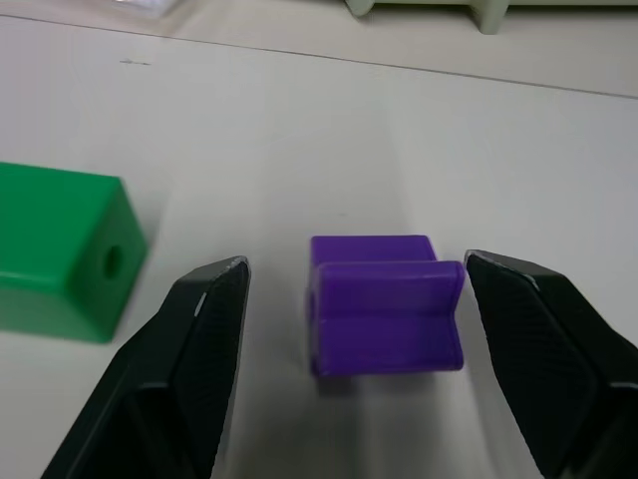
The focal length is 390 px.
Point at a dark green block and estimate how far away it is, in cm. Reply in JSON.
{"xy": [63, 252], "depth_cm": 7.4}
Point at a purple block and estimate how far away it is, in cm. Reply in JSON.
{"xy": [388, 302], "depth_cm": 8.1}
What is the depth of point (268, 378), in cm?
9.1
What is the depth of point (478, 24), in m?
0.216
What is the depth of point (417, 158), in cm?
14.8
